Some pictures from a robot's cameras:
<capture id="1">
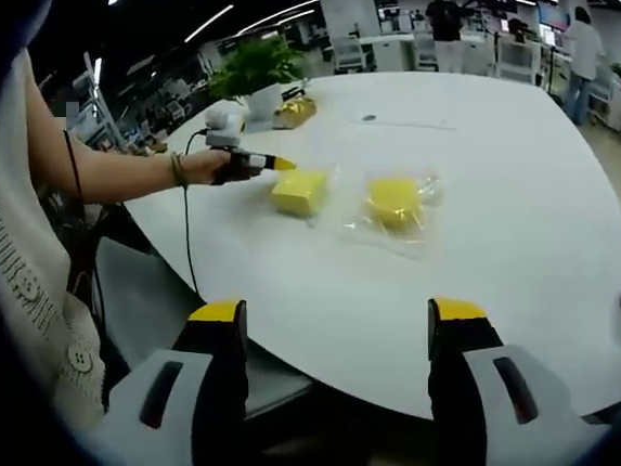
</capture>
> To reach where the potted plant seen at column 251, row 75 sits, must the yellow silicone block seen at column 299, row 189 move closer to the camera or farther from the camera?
Farther
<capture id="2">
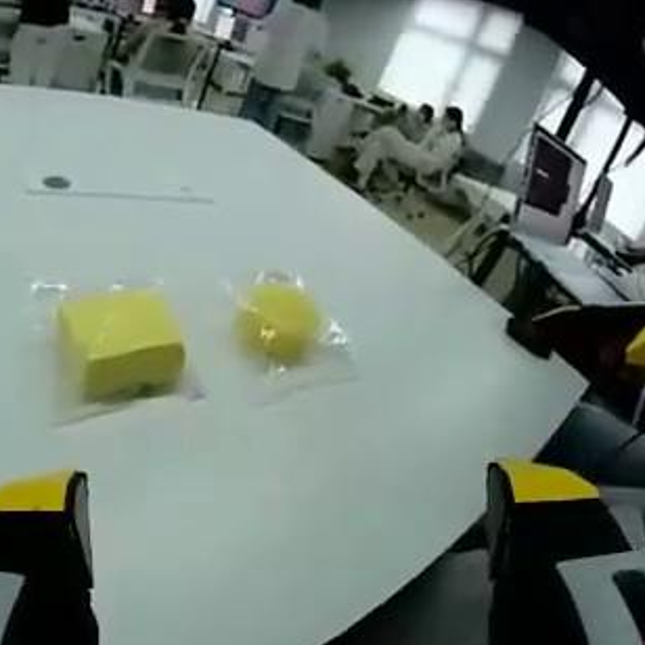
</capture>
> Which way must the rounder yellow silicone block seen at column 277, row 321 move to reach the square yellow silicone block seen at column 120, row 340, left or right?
Left
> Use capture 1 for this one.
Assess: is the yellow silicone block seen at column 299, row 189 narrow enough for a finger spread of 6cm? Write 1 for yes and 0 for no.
0
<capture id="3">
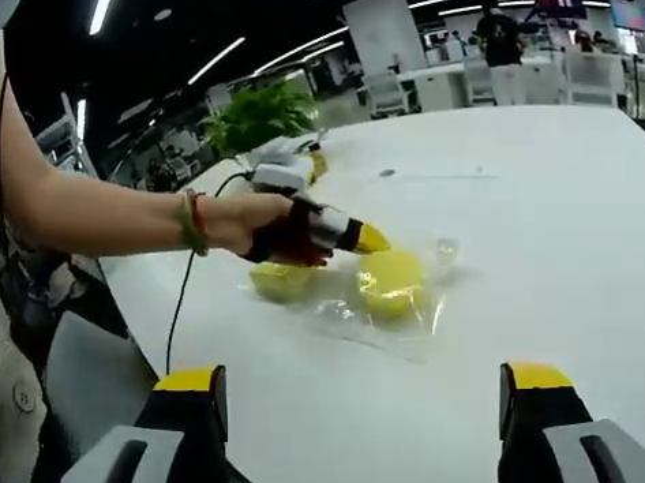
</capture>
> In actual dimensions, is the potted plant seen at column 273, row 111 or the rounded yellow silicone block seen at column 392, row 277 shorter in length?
The rounded yellow silicone block
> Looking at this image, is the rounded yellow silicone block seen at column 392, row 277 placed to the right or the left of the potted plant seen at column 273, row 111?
Right
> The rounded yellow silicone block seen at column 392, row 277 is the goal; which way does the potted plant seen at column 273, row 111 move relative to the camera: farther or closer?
Closer
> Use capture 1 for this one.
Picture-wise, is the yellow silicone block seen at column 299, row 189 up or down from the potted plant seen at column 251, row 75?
Down
